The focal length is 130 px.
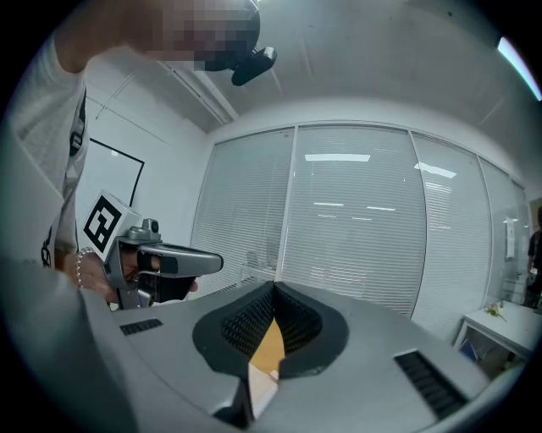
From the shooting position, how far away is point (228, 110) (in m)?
1.333

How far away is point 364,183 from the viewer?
813 mm

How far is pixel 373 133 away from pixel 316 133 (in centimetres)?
52.2

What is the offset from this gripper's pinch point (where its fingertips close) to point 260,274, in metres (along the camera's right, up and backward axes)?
(-0.091, -0.435, -0.886)

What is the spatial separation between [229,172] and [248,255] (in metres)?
0.914

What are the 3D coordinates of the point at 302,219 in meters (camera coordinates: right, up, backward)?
(0.229, -0.031, -0.942)

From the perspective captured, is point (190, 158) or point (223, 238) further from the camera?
point (190, 158)

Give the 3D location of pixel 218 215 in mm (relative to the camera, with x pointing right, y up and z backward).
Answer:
(-555, 1, -1271)

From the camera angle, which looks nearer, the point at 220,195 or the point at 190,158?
the point at 220,195

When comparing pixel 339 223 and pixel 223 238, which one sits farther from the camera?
pixel 223 238

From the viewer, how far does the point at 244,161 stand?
1.277 m

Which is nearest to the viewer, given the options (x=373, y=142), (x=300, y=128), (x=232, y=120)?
(x=373, y=142)

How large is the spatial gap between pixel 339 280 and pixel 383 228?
0.466m

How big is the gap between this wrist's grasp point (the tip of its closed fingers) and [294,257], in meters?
0.864

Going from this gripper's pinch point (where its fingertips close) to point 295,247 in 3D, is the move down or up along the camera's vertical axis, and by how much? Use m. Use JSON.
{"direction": "down", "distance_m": 0.185}

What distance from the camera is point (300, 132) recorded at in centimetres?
110.0

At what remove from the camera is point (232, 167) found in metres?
1.327

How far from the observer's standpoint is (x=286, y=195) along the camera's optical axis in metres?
1.028

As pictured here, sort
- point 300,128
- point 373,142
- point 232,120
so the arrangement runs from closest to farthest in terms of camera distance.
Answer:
point 373,142
point 300,128
point 232,120

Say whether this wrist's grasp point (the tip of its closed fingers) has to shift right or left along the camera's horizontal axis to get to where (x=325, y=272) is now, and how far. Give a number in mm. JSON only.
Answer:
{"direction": "right", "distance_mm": 376}

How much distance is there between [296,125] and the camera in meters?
1.095

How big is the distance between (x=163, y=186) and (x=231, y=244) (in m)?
1.146

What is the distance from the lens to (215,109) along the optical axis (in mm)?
1291

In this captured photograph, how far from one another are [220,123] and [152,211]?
152.5cm

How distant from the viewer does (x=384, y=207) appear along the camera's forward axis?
28.74 inches

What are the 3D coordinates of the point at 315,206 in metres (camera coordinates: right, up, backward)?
(0.323, 0.064, -0.926)

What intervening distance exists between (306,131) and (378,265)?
126.3 cm
